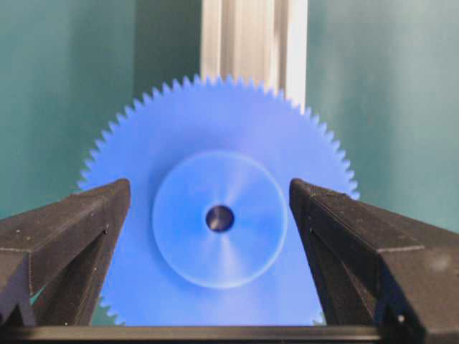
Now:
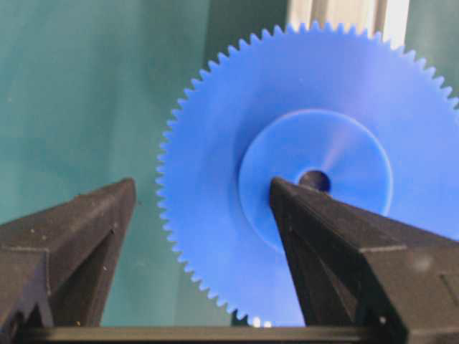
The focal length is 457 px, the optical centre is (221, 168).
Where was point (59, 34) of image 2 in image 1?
[11, 89]
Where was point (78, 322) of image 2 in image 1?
on the gripper
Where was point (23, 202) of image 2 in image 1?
out of view
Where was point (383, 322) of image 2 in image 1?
on the gripper
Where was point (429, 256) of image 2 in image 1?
on the gripper
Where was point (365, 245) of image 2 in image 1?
on the gripper
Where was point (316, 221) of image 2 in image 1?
on the gripper
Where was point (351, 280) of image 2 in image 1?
on the gripper
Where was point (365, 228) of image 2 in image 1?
on the gripper
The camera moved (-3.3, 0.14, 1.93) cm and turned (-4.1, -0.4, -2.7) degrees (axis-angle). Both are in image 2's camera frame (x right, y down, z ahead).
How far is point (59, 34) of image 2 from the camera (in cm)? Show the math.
Match in image 1: (11, 89)
Lens distortion: small
Corrected for the turn = (11, 89) rotated by (4.1, 0.4, 2.7) degrees = (16, 45)
Parallax in x = 16 - 59 = -43 px
Pixels from centre = 16 - 221 = -205 px
Depth = (focal length * move right - pixels from centre * move ahead) / parallax = (457 * (-3.3) - (-205) * 1.93) / (-43) = (-1508.1 - (-395.65)) / (-43) = -1112.45 / (-43) = 25.9 cm
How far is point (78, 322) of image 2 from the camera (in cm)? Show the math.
Match in image 1: it moves with the camera, so can't triangulate
Depth ~ 12.1 cm
